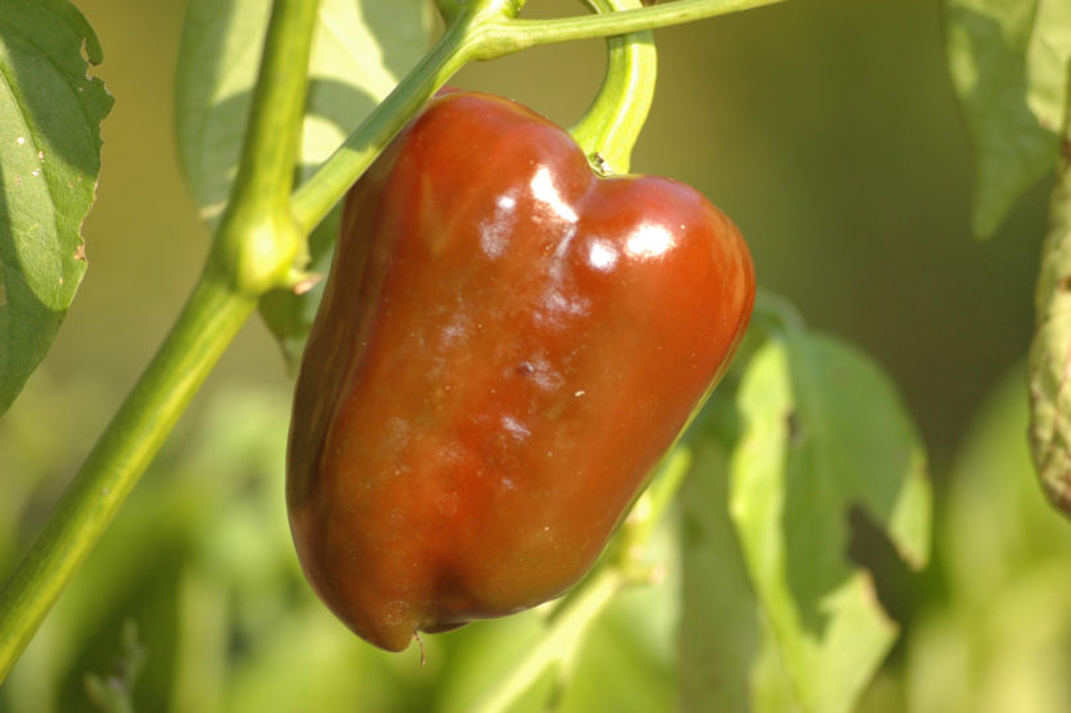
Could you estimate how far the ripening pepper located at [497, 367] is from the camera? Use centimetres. approximately 36.2 centimetres
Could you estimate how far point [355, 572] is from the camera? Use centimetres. approximately 36.9 centimetres
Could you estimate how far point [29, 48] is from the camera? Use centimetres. approximately 36.1 centimetres
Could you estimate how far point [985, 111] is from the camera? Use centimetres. approximately 45.1 centimetres
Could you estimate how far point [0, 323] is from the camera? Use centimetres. approximately 35.4 centimetres
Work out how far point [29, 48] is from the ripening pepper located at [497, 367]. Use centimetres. approximately 10.3 centimetres
